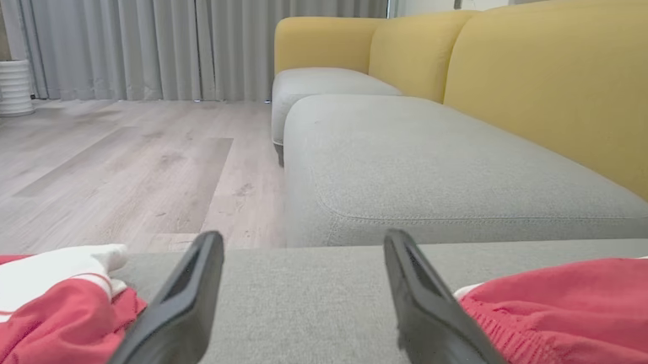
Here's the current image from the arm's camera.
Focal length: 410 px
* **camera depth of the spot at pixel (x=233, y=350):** 25.0 centimetres
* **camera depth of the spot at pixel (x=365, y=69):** 275.5 centimetres
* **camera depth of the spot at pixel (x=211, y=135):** 237.2 centimetres
